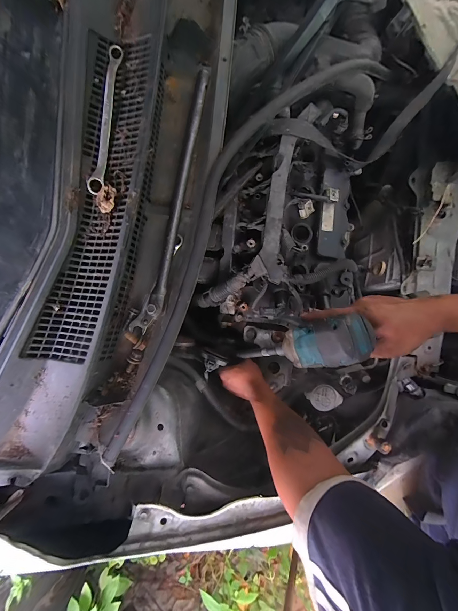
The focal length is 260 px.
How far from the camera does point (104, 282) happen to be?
33.5cm

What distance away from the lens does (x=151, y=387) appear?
1.188ft

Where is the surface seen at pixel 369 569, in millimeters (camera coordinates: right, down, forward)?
(98, 185, 185)

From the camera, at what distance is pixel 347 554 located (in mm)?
206

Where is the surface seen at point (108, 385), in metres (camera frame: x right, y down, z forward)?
(-0.169, 0.112, 0.367)

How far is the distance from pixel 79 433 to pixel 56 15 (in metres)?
0.524

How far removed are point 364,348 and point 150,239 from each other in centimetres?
31.6

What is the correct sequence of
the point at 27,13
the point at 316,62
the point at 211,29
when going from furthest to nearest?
the point at 316,62
the point at 211,29
the point at 27,13

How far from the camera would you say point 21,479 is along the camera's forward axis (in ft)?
1.031

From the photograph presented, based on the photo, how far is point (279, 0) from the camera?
2.094 ft

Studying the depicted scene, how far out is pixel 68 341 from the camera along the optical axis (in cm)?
34.0

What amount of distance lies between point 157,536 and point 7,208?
480mm

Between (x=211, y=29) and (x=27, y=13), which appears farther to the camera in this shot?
(x=211, y=29)

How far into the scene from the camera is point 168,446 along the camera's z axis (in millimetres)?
436

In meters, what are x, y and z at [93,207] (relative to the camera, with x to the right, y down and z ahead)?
(-0.178, -0.129, 0.347)

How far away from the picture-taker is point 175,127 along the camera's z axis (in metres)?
0.382

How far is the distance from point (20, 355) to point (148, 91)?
0.364m

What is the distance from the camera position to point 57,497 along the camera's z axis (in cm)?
41.2

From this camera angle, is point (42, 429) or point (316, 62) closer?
point (42, 429)

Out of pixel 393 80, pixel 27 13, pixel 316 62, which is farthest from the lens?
pixel 393 80

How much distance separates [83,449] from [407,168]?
2.930 ft

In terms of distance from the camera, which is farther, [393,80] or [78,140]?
[393,80]

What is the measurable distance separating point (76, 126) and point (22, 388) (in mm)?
333
